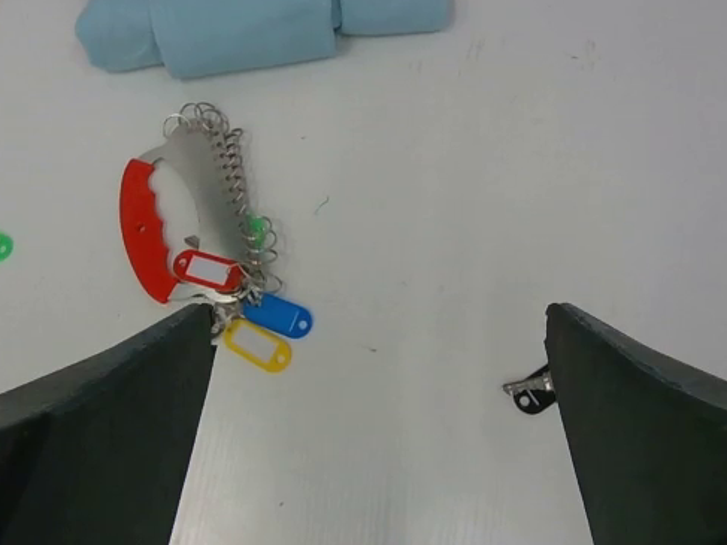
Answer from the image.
If a cursor that belongs on the blue tag at x=275, y=314 sat on the red handle at x=142, y=227 instead, which way would it be off, right or left?
Answer: left
Which way must the camera pan, left or right, for the red handle at x=142, y=227 to leave the frame without ever passing the middle?
Answer: right
Relative to the red-tagged key at x=196, y=268, is the camera's pointing error a leftward one?
Answer: no
Would a gripper entering from the left border of the photo reach the red-tagged key at x=196, y=268 sooner than one entering from the right border?
Answer: yes
